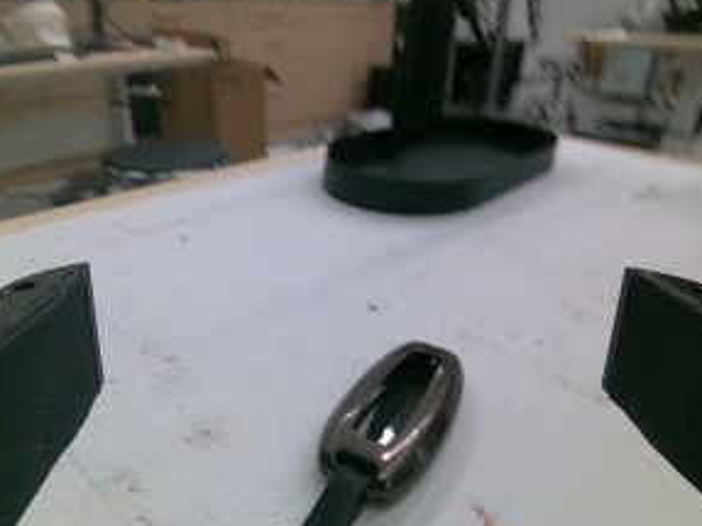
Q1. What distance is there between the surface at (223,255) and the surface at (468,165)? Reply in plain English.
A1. They're about 324 mm apart.

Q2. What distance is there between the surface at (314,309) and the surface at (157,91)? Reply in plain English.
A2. They're about 2424 mm apart.

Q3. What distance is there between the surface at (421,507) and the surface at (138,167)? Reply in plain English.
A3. They're about 1139 mm apart.

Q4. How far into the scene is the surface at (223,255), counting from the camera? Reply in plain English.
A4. About 352 mm from the camera.

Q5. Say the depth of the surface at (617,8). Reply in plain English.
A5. Approximately 4170 mm.

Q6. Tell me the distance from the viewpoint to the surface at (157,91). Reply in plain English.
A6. Maybe 2397 mm.

